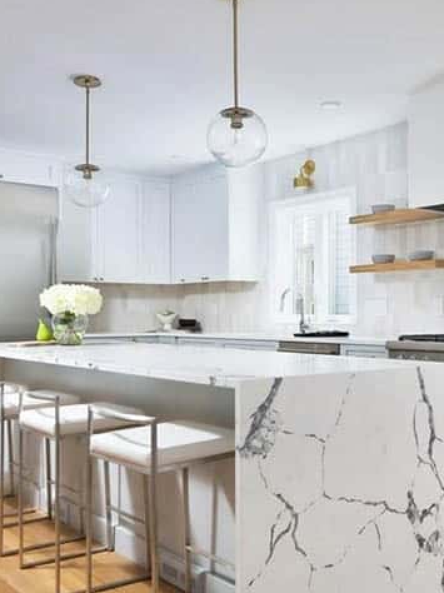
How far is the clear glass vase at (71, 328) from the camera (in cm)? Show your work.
Endpoints: (51, 325), (86, 325)
Physical span ≈ 20.1 cm
Span in pixels = 86 − 51 = 35 px
Focal length ≈ 700 px
Depth = focal length × physical span / span in pixels = 700 × 20.1 / 35 = 402.0 cm
